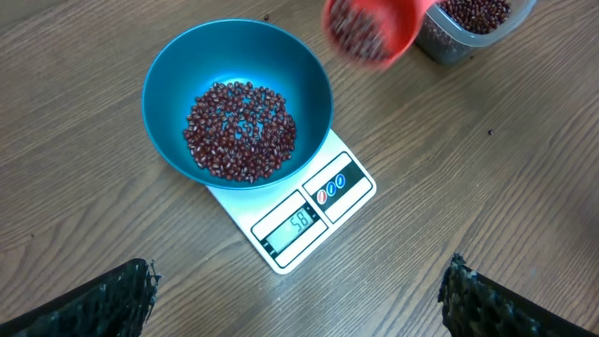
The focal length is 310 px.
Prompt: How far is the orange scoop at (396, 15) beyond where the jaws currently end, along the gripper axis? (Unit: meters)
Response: Around 0.156 meters to go.

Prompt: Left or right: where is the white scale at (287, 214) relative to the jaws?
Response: For the white scale at (287, 214), it's left.

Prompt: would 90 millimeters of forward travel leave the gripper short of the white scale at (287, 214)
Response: Yes

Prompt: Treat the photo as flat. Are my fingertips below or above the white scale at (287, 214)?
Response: In the photo, the fingertips are below the white scale at (287, 214).

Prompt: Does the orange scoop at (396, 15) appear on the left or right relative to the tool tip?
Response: Confirmed: right.

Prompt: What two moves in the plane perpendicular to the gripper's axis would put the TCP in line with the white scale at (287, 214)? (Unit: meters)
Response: Shift 0.014 meters to the left and 0.116 meters down.

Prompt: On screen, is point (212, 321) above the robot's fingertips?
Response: No.

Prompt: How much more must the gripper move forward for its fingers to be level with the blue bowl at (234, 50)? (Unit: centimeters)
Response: I'd say 26.5 centimeters.

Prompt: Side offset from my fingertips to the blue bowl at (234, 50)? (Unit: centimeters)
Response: Should be 6.9 centimeters to the left.

